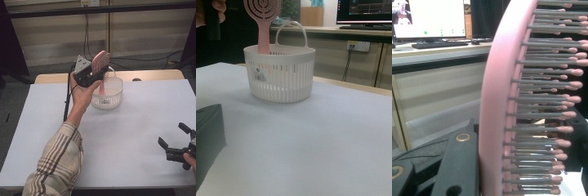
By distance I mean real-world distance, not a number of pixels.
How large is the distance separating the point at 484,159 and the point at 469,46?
1.523 m

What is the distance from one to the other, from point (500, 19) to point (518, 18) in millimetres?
1983

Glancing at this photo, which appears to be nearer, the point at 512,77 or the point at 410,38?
the point at 512,77

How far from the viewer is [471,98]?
1.653 m

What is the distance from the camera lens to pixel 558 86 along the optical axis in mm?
72

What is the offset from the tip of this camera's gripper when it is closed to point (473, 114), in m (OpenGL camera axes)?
(-0.178, -0.155, -1.633)

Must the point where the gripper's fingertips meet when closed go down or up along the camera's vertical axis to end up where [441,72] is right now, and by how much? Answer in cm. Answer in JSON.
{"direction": "up", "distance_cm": 20.3}

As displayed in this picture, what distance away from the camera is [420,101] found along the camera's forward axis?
53.77 inches

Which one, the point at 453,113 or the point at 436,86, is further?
the point at 453,113

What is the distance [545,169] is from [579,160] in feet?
0.055

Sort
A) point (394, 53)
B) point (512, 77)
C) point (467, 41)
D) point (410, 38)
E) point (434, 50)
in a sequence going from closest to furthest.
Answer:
point (512, 77) < point (394, 53) < point (434, 50) < point (410, 38) < point (467, 41)

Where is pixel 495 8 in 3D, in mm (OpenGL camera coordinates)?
(58, 938, -1856)

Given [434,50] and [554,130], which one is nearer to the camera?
[554,130]

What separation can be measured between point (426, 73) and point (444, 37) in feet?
1.472

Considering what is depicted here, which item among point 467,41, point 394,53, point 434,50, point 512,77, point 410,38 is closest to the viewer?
point 512,77

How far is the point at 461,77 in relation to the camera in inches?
59.60

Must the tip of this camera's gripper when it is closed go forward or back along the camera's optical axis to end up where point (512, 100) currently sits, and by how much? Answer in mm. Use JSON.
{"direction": "back", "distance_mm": 46}

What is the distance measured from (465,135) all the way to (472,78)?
1.529m

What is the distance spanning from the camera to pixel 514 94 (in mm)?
66

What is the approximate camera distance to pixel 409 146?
4.644 ft

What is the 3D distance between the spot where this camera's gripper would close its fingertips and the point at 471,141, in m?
0.048

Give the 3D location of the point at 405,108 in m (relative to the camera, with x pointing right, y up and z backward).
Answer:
(-0.595, -0.073, -1.313)

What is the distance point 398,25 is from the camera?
138.4cm

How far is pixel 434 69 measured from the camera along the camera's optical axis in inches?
52.99

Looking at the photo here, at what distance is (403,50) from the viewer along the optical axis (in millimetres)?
1243

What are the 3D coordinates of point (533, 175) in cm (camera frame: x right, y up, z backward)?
(1.9, -3.4, -7.6)
